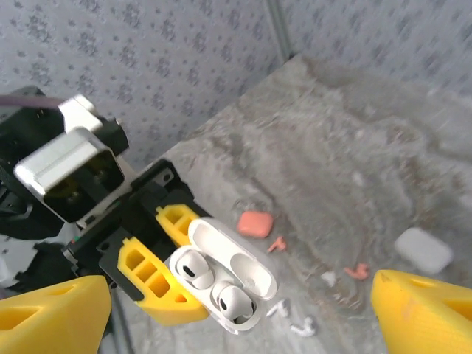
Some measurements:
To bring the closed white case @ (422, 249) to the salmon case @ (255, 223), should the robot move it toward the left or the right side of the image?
Left
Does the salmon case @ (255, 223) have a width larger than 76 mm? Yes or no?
No
